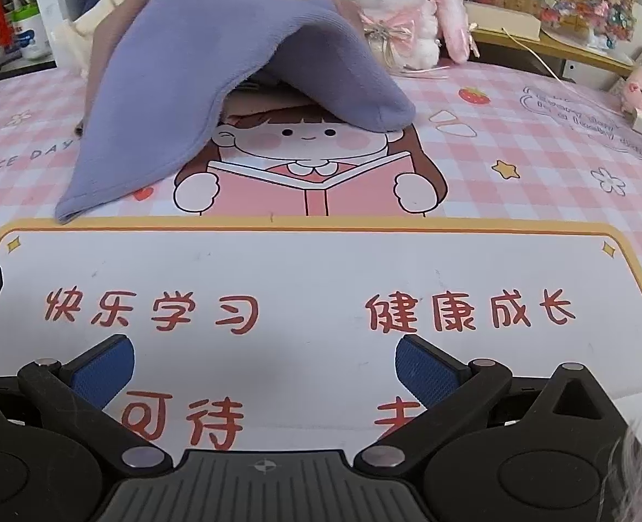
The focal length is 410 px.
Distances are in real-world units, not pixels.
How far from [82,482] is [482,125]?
1.319 ft

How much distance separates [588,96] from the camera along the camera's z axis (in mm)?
446

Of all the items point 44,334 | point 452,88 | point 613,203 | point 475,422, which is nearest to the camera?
point 475,422

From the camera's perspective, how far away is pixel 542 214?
0.915ft

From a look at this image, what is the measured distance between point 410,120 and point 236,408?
10.59 inches

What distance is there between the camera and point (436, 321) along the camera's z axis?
0.712 ft

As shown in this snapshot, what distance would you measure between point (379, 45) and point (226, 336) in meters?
0.361

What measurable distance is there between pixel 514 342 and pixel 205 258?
0.188m

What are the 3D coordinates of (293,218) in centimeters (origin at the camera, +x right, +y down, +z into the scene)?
(-1.8, -2.8, 26.6)

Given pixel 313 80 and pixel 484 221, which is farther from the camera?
pixel 313 80

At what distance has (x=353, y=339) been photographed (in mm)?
209

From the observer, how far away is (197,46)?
26.1 cm

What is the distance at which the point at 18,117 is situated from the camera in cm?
37.4

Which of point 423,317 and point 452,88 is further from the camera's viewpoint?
point 452,88

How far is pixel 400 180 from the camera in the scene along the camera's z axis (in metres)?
0.296

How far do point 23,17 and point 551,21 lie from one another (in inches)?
33.23

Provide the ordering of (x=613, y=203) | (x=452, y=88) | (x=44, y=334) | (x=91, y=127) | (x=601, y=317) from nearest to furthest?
1. (x=44, y=334)
2. (x=601, y=317)
3. (x=91, y=127)
4. (x=613, y=203)
5. (x=452, y=88)

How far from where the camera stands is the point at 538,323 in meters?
0.216

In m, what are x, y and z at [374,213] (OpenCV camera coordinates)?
(0.036, -0.032, 0.272)

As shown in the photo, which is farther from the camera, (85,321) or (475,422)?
(85,321)

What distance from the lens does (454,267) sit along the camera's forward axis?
0.796 ft

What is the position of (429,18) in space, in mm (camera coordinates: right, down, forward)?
(131, -265, 387)

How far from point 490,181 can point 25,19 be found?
2.338 ft
